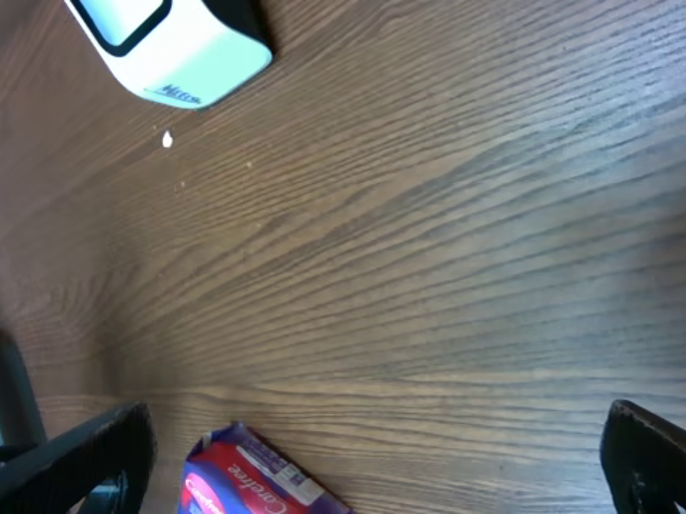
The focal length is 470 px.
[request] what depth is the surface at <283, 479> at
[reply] 34.9 centimetres
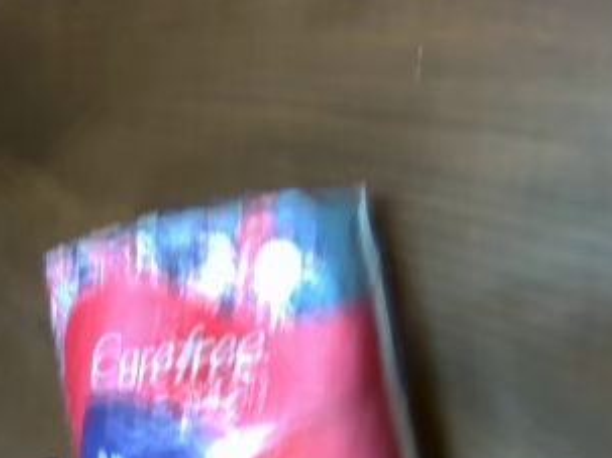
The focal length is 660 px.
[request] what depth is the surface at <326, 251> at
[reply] 19.8 centimetres
